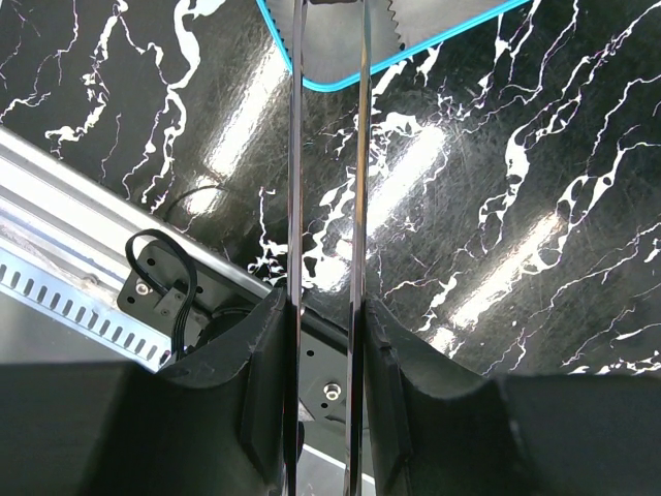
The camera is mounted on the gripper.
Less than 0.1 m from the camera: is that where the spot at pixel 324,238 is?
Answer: No.
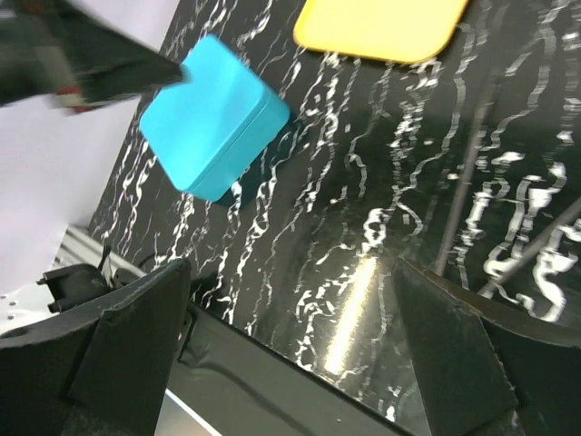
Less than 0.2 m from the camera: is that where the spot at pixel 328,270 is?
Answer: No.
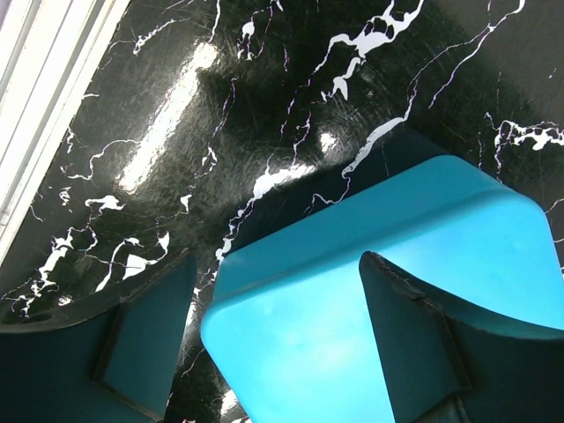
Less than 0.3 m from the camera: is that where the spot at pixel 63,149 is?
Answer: Yes.
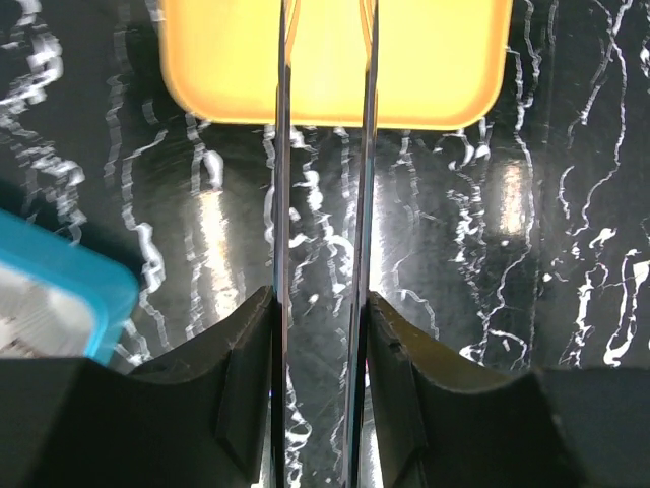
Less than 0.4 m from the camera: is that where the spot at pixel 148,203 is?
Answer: Yes.
